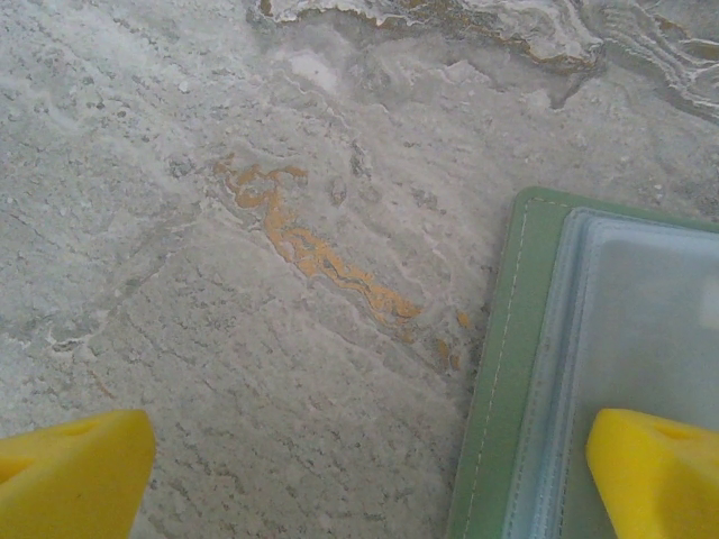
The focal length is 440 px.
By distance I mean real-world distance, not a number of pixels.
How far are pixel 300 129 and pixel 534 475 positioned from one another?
0.107 m

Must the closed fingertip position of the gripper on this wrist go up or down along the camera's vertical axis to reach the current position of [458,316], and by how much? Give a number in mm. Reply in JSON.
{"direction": "up", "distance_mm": 23}

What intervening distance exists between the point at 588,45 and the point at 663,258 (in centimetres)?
6.2

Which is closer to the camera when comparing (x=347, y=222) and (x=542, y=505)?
(x=542, y=505)

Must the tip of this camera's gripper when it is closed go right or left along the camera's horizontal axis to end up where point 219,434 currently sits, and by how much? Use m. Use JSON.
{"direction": "left", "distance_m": 0.039}

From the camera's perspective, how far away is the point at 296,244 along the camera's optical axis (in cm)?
12.0

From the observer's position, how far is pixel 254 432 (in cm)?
11.3

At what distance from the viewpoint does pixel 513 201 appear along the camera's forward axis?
11.4cm

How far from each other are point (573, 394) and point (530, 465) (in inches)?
0.76

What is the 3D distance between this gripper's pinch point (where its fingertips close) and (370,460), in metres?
0.020

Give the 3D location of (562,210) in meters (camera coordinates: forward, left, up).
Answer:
(0.108, -0.049, 0.015)

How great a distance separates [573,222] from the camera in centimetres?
10.4

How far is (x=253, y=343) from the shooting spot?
117 mm

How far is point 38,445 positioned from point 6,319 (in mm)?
75

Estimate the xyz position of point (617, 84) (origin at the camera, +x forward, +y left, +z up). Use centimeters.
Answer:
(11.6, -6.7, 4.9)

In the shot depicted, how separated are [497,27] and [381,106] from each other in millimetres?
40

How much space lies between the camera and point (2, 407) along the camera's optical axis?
0.403 feet

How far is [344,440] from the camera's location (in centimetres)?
11.0

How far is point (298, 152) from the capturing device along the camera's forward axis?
0.408ft

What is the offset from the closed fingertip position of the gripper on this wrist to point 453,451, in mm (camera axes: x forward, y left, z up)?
(13, -20, -9)

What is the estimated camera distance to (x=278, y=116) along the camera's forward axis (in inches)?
5.01

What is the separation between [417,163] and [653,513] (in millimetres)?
91

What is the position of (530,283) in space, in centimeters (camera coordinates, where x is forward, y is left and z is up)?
(10.7, -4.0, -0.3)
